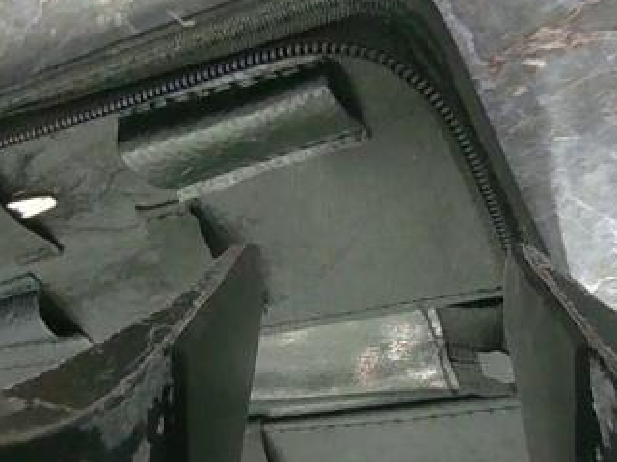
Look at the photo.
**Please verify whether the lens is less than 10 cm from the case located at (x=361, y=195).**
no

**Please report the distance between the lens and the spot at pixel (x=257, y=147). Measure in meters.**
about 0.171 m

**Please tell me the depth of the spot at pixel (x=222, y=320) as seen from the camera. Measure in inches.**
about 4.6 in

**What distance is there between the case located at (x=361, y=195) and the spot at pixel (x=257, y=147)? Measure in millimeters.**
about 27 mm

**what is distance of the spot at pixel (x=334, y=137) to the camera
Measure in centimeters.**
about 16.7 cm

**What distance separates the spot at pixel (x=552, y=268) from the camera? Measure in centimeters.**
about 12.7 cm

